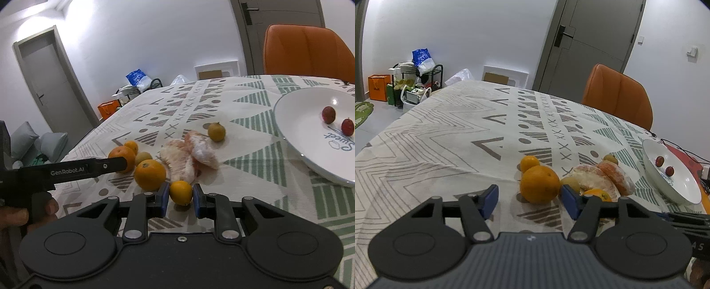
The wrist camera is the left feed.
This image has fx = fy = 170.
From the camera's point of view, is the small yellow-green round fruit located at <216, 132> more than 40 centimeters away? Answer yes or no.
no
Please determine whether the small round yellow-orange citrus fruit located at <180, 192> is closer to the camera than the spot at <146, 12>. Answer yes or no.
yes
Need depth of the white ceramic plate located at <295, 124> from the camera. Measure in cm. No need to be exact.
18 centimeters
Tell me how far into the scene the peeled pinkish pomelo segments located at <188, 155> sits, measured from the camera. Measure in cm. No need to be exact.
20 centimeters
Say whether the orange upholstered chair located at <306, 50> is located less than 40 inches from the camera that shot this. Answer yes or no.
yes
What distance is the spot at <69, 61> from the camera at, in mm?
1889 millimeters
